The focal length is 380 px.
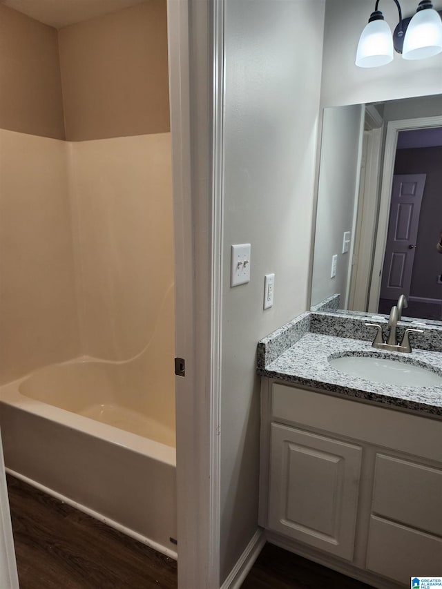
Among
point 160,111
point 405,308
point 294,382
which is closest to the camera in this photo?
point 294,382

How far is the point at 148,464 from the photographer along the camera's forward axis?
5.03 feet

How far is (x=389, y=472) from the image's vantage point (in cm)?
127

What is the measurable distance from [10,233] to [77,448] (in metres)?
1.20

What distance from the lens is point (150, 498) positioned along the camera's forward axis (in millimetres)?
1567

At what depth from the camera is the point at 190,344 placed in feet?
3.64

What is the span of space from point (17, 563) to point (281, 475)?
1.11m

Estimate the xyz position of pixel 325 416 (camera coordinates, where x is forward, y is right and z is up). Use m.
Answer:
(1.34, 0.37, -0.43)

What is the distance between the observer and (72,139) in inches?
90.4

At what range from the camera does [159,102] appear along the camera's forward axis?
199cm

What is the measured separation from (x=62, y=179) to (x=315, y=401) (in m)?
1.94

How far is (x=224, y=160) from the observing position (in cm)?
104

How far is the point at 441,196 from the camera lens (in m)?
1.53

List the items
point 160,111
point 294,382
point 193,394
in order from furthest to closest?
point 160,111, point 294,382, point 193,394

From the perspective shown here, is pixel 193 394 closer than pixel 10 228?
Yes

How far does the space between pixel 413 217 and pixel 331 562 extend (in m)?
1.42

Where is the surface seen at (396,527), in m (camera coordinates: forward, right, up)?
(1.29, 0.59, -0.78)

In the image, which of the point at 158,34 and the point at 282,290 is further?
the point at 158,34

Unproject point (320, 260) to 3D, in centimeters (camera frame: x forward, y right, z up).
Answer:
(182, 47, 16)

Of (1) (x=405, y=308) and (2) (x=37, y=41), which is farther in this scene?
(2) (x=37, y=41)

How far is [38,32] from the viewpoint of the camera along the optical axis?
6.78ft

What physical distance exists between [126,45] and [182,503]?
215 cm

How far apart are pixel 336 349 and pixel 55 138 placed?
1.97 meters
